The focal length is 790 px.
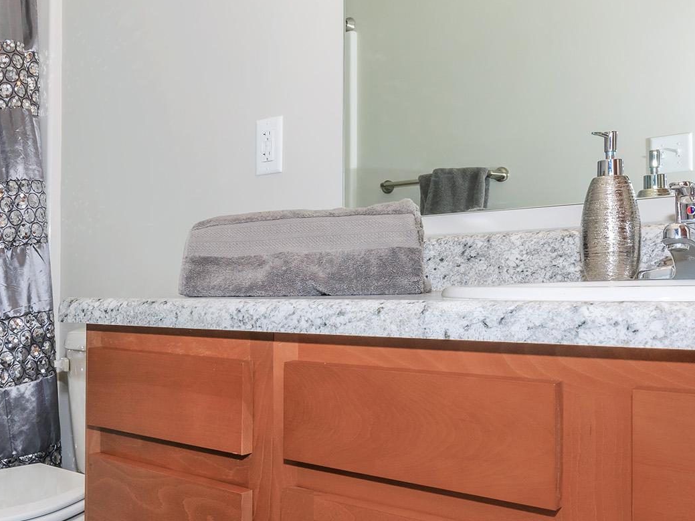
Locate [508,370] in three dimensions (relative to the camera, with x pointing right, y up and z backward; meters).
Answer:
(0.15, -0.11, -0.77)

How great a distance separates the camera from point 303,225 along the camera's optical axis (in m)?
1.19

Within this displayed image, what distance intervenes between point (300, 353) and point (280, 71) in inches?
36.8

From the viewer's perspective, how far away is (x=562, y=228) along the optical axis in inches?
52.4

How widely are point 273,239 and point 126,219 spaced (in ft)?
3.03

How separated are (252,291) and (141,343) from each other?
0.61ft

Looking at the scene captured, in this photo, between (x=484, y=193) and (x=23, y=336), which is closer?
(x=484, y=193)

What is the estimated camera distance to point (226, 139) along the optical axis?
178 cm

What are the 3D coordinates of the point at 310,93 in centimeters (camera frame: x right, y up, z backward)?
(-8, 34, -165)

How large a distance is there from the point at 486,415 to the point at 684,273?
454 millimetres

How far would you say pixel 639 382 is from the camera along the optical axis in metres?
0.70

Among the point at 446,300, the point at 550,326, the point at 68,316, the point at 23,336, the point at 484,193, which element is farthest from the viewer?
the point at 23,336

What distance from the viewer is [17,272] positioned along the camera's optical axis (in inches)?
76.3

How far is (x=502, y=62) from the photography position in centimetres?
144

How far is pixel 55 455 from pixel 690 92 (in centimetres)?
171

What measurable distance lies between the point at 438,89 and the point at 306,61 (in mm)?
307

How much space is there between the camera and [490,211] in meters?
1.43

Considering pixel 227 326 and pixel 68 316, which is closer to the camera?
pixel 227 326

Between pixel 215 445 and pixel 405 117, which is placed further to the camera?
pixel 405 117

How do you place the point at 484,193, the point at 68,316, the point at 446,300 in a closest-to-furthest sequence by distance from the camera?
the point at 446,300 → the point at 68,316 → the point at 484,193

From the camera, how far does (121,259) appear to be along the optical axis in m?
2.00

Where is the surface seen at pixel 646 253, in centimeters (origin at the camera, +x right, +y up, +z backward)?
(45, 1, -126)

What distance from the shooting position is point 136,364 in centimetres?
110
